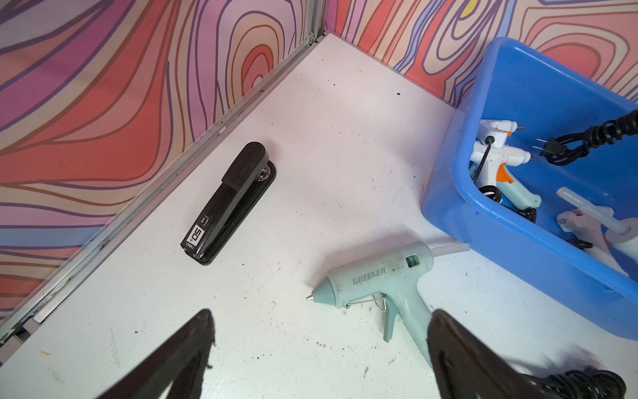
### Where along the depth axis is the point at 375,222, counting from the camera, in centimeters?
33.4

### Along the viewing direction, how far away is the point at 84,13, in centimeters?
19.2

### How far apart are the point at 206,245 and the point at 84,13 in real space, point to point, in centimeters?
22.4

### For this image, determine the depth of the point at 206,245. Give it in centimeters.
26.1

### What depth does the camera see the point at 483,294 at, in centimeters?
32.0

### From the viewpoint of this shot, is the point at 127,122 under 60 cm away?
Yes.

